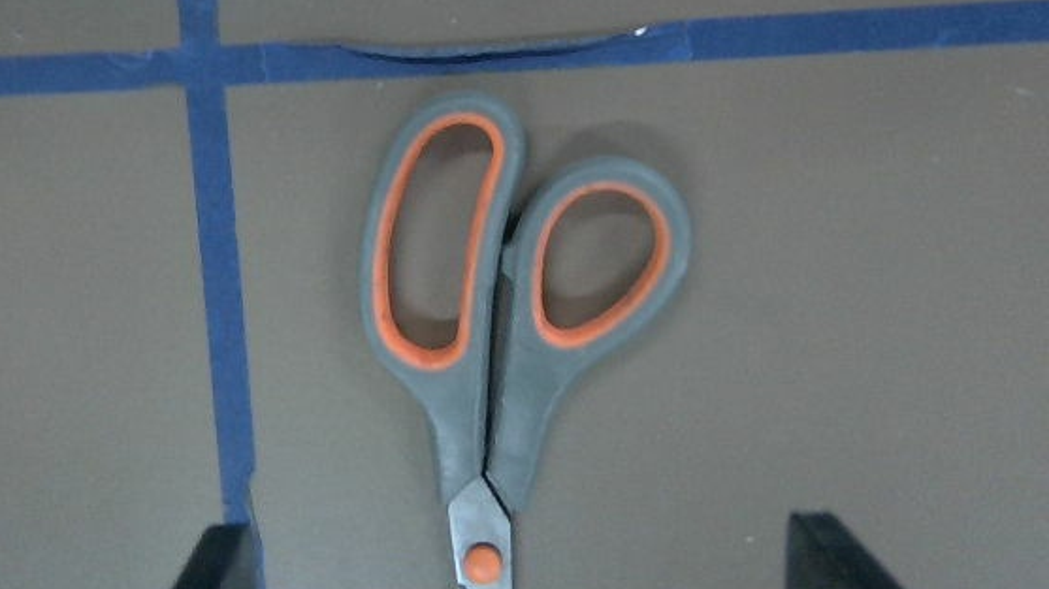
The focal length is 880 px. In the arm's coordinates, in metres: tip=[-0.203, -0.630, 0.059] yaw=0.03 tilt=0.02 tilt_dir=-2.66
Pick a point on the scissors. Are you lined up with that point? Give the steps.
Scissors: pixel (486, 443)
Where the gripper would land: (505, 425)
Offset right in the image ≈ -0.004 m
Offset up in the image ≈ -0.007 m
Image right, in the arm's axes = (cos(yaw), sin(yaw)) = (cos(0.03), sin(0.03)) = (1.000, 0.030)
Image up, in the arm's axes = (-sin(yaw), cos(yaw)) = (-0.030, 1.000)
Move = offset right · image right + offset up · image up = -0.004 · (1.000, 0.030) + (-0.007) · (-0.030, 1.000) = (-0.004, -0.007) m
Target = tip + move = (-0.203, -0.630) + (-0.004, -0.007) = (-0.207, -0.637) m
Distance to move = √((-0.004)² + (-0.007)²) = 0.008 m
Lined up (within 0.02 m)? 0.008 < 0.02, so yes
